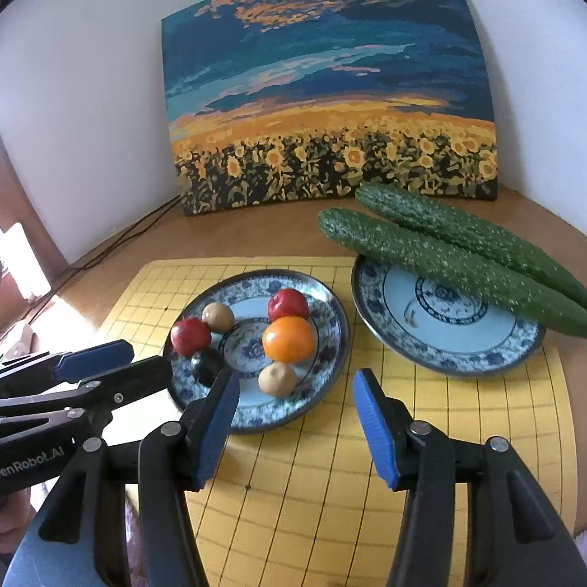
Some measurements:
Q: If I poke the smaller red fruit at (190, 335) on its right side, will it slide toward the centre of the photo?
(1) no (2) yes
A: 1
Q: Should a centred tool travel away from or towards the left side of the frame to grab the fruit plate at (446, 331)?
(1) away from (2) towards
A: 1
